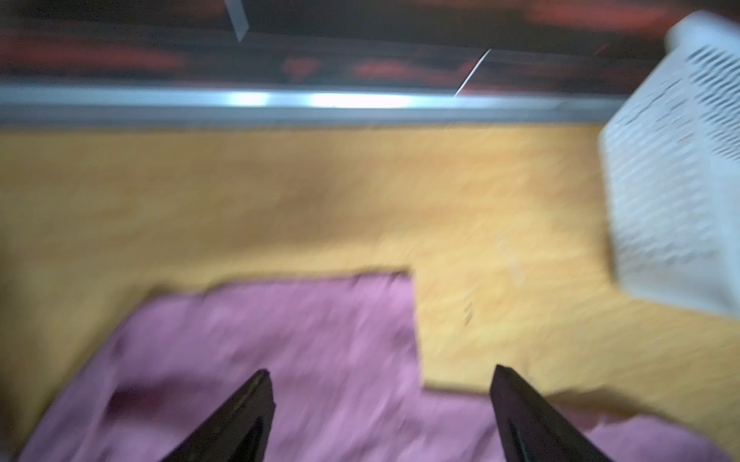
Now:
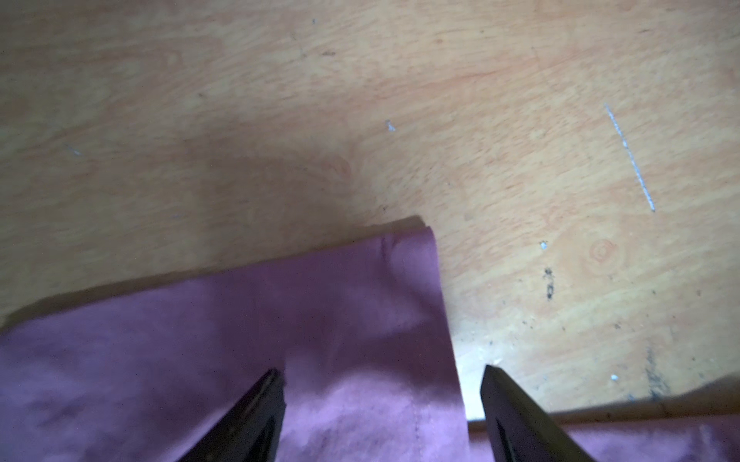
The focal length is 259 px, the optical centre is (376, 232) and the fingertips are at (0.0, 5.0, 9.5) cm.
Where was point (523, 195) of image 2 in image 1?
[456, 267]
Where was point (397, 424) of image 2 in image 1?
[385, 371]
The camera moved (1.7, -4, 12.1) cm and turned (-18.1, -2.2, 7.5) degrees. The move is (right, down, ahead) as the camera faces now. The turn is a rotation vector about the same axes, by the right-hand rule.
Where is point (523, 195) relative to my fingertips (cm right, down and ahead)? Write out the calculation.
Match in image 1: (456, 267)
Lens distortion: small
Without the rotation = (456, 267) rotated by (18.1, 2.2, -7.5) degrees = (467, 173)
Parallax in x = 467 − 523 = -56 px
Pixels from centre = 467 − 376 = 91 px
Depth = (focal length × move right − pixels from centre × move ahead) / parallax = (259 × 1.7 − 91 × 12.1) / (-56) = (440.3 − 1101.1) / (-56) = -660.8 / (-56) = 11.8 cm
Right of the camera = (x − centre x) × depth / focal length = (523 − 376) × 11.8 / 259 = 6.7 cm
Down from the camera = (y − centre y) × depth / focal length = (195 − 232) × 11.8 / 259 = -1.7 cm
Offset = (right, down, depth) − fingertips = (6.7, -1.7, 11.8) − (0.0, 5.0, 9.5) = (6.7, -6.7, 2.3) cm
Between the fingers? no
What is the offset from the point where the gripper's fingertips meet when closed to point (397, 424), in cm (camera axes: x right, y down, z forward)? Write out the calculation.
Match in image 1: (385, 371)
Lens distortion: small
Without the rotation = (385, 371) rotated by (18.1, 2.2, -7.5) degrees = (405, 276)
Parallax in y = 276 − 424 = -148 px
Pixels from centre = 276 − 232 = 44 px
Depth = (focal length × move down − pixels from centre × move ahead) / parallax = (259 × (-4) − 44 × 12.1) / (-148) = (-1036 − 532.4) / (-148) = -1568.4 / (-148) = 10.6 cm
Right of the camera ≈ 0.9 cm
Down from the camera ≈ 7.4 cm
Offset = (right, down, depth) − fingertips = (0.9, 7.4, 10.6) − (0.0, 5.0, 9.5) = (0.9, 2.4, 1.1) cm
Between the fingers? no
